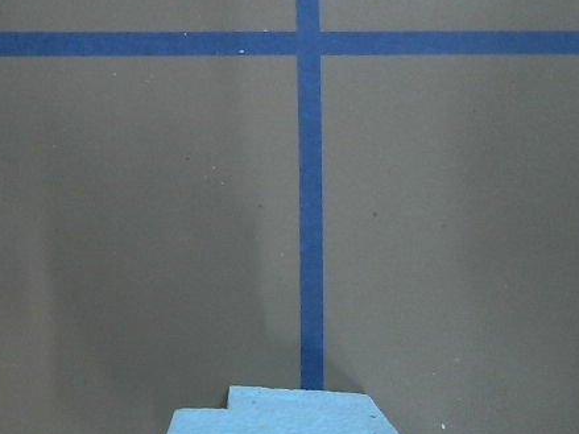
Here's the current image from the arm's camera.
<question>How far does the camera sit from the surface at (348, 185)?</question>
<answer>around 26.3 centimeters</answer>
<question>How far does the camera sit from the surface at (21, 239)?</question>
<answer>around 24.9 centimeters</answer>
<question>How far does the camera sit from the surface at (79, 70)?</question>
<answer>around 25.0 centimeters</answer>
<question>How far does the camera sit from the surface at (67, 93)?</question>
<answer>around 25.0 centimeters</answer>
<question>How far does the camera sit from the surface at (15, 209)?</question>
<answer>around 24.8 centimeters</answer>
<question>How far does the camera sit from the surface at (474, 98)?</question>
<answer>around 26.9 centimeters</answer>
